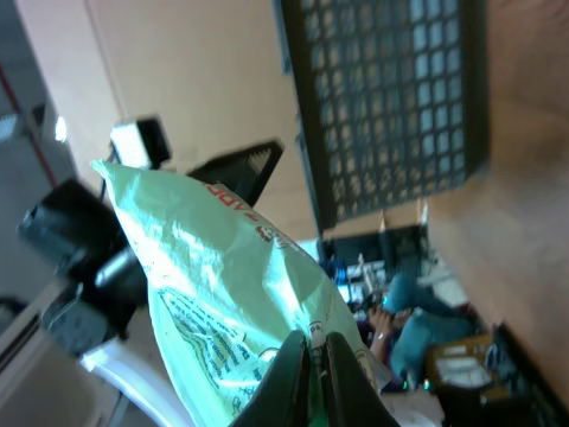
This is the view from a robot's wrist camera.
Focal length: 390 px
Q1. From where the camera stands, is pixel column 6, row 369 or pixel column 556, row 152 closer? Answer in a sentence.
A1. Pretty sure it's pixel column 556, row 152.

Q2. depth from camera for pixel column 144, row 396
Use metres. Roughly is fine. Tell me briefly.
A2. About 0.42 meters.

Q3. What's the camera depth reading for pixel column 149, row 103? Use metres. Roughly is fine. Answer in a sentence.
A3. The depth is 0.95 meters.

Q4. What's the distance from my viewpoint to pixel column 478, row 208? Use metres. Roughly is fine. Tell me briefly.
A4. Depth: 0.58 meters.

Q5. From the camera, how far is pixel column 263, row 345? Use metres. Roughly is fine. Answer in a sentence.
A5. I'd say 0.12 meters.

